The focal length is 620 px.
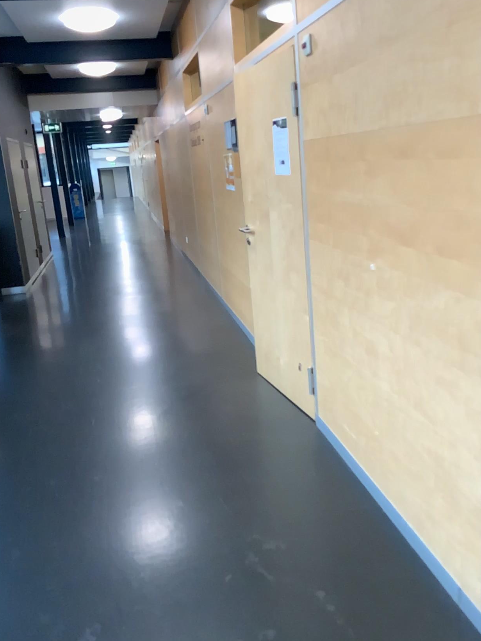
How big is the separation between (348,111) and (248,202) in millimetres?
1516

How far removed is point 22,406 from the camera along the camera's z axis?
414cm

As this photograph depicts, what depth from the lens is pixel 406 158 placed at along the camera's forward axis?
79.1 inches

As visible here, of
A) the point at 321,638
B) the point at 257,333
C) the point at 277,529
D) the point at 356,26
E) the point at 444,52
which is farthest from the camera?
the point at 257,333

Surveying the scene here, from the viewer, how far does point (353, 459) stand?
2.98 m

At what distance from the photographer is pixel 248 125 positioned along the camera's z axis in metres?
3.70

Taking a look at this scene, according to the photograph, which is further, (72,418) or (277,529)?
(72,418)

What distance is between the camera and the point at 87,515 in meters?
2.79

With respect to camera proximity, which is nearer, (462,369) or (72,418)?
(462,369)

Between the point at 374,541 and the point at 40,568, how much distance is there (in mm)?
1304

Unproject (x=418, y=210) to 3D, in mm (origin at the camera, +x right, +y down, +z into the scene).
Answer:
(575, -355, 1980)

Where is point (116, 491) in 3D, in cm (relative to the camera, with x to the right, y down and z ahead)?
(-59, 81, 296)

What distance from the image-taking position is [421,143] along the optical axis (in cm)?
190

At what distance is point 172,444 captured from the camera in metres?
3.40

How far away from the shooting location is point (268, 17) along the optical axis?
4128 millimetres

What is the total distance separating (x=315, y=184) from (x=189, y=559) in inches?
69.7

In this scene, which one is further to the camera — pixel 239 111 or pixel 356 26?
pixel 239 111

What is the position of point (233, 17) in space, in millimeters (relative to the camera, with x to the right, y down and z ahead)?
(-49, -2188, 4393)

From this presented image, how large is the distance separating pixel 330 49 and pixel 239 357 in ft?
8.75

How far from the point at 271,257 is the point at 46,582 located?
7.32ft

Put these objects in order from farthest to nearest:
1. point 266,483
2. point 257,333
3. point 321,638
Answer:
1. point 257,333
2. point 266,483
3. point 321,638

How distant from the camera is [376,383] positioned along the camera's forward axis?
2.54 m

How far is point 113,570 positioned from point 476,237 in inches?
70.2
